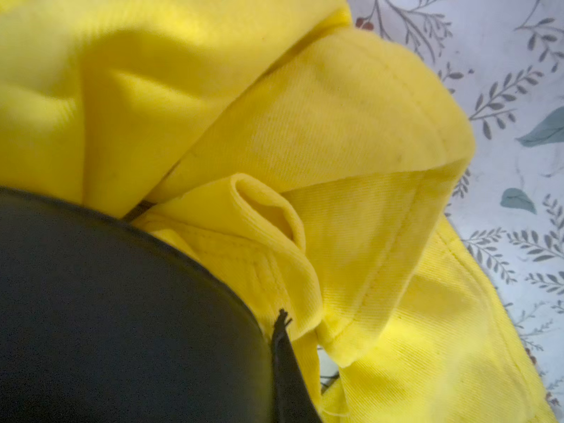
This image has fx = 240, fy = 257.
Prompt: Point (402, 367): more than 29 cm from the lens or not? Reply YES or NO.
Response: NO

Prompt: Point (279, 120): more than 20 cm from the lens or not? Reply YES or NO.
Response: NO

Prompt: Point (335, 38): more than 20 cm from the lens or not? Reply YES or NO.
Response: NO

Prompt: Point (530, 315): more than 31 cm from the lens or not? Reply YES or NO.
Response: NO

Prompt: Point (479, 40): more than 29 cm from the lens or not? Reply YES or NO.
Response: NO

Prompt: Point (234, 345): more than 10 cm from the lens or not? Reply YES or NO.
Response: NO

